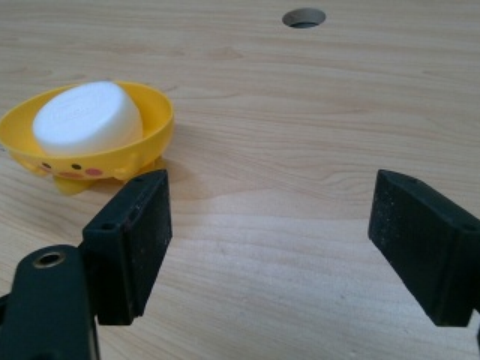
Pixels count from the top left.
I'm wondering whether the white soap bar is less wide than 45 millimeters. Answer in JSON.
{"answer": false}
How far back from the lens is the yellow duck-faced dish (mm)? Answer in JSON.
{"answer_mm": 197}
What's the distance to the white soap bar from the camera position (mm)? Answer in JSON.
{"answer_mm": 203}
